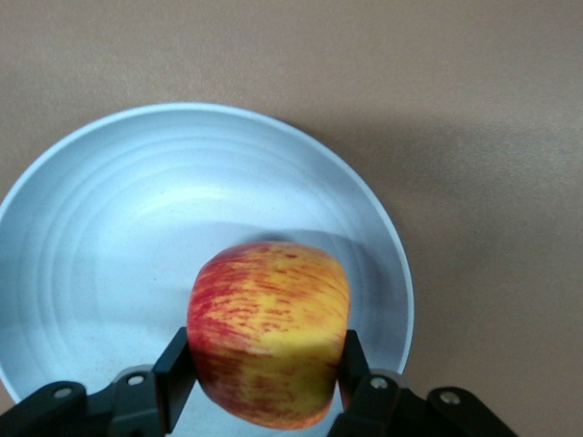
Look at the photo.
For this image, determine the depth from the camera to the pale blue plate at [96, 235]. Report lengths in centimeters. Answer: 18.0 cm
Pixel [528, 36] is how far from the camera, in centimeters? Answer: 17.0 cm
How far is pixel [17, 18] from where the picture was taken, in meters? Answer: 0.164 m
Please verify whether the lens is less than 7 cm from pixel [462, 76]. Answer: Nope
